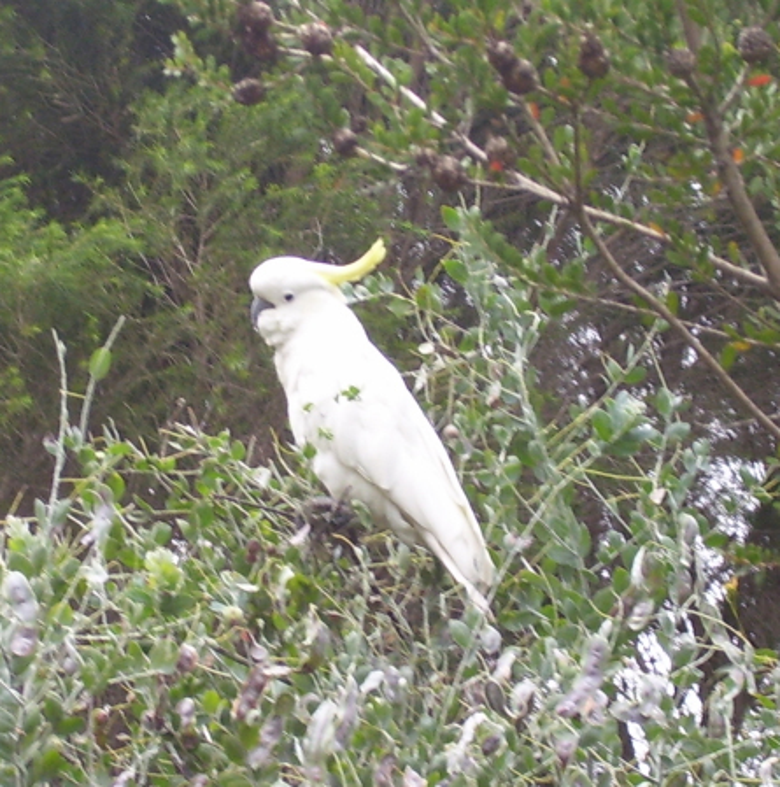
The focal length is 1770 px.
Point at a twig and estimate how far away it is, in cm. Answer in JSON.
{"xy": [551, 193], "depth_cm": 202.9}
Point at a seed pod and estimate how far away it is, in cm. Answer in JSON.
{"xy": [593, 56], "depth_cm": 184.4}
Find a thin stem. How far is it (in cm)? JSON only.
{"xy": [62, 423], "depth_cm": 158.4}
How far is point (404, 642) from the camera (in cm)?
187.0
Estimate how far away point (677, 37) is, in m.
1.982
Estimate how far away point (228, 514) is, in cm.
189.9
